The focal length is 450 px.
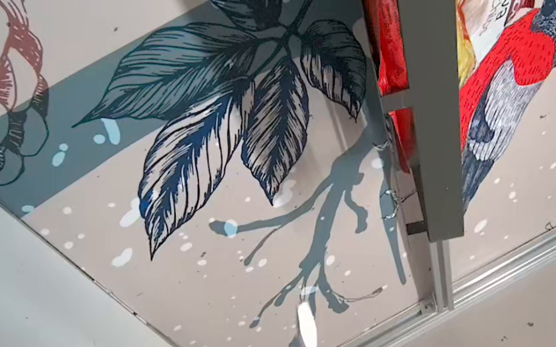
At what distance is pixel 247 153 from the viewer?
533 mm

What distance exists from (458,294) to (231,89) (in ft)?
1.999

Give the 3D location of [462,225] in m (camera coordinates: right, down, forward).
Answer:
(0.190, 0.050, 0.445)

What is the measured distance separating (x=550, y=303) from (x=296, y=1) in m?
0.691

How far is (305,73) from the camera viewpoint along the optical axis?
0.500 meters

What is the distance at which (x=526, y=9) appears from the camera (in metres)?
0.480

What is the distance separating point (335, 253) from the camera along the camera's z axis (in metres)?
0.686

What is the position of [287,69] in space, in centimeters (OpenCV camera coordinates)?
(1.2, -10.0, 48.9)

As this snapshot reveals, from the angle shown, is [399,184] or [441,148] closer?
[441,148]

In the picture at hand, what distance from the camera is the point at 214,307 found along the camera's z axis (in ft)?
2.172

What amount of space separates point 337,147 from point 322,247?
16.5 centimetres

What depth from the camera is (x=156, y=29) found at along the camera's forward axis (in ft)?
1.389

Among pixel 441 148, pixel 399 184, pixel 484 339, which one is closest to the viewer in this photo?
pixel 441 148

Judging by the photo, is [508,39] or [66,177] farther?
[508,39]

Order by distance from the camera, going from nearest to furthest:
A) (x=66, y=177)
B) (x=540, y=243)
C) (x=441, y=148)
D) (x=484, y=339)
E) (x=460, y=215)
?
(x=441, y=148)
(x=460, y=215)
(x=66, y=177)
(x=484, y=339)
(x=540, y=243)

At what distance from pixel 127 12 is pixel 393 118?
240 mm

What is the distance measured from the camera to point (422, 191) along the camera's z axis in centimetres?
40.9

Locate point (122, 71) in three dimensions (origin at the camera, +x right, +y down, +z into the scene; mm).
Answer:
(-139, -85, 433)

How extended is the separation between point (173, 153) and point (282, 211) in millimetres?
171

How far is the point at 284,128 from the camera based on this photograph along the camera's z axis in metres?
0.529

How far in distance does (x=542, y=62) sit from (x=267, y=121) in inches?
15.08

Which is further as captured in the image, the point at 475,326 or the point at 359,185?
the point at 475,326

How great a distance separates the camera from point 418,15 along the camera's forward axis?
0.962ft
